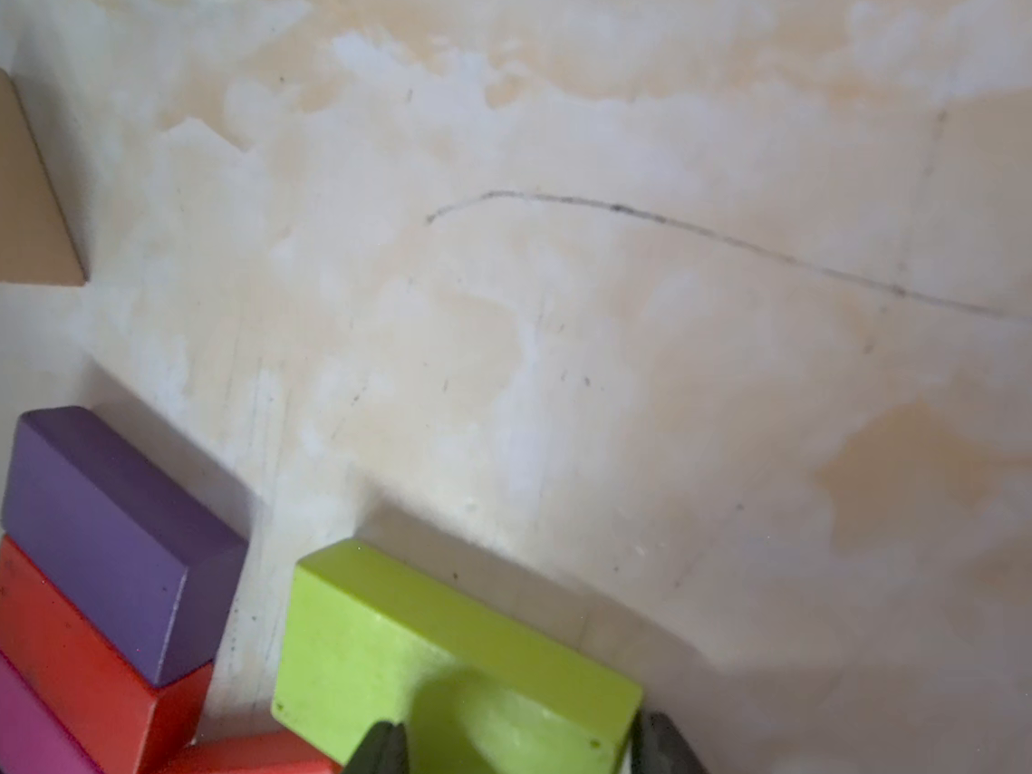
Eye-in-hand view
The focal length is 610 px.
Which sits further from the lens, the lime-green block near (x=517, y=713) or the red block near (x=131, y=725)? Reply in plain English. Farther: the red block
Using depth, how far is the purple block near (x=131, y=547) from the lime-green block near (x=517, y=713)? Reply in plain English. 8.7 cm
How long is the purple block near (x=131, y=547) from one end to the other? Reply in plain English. My estimate is 6.2 cm.
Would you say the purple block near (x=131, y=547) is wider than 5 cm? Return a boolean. False
